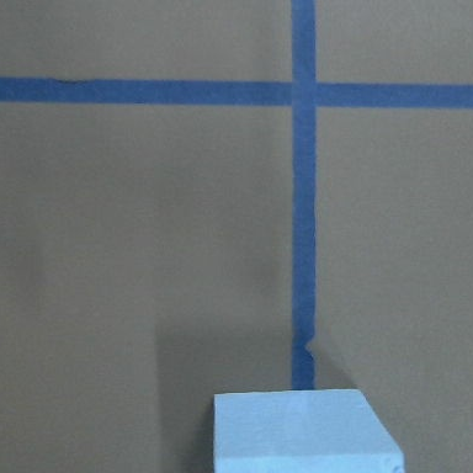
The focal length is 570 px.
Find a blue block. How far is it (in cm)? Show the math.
Pixel: (286, 430)
Endpoints: (214, 431), (387, 431)
Apparent size = 387 - 214 = 173 px
Real size ≈ 5.9 cm
Distance from the camera = focal length · real size / apparent size = 570 · 5.9 / 173 = 19.4 cm
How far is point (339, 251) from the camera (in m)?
0.23
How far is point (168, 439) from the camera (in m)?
0.23
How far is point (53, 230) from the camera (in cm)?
23.2
